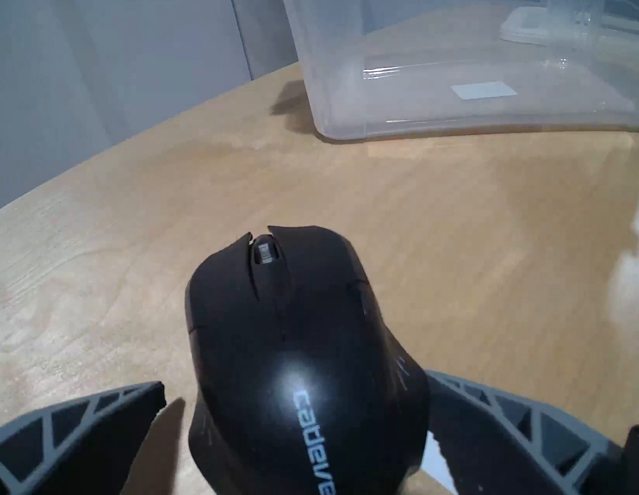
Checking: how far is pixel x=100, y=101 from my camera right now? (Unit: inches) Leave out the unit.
44.3
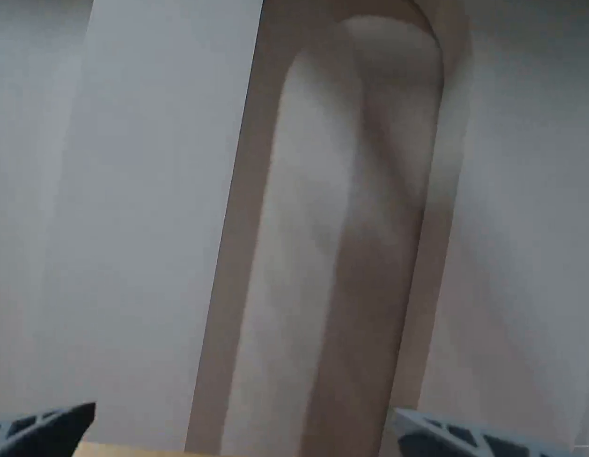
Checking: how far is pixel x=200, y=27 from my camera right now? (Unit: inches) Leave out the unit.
54.3
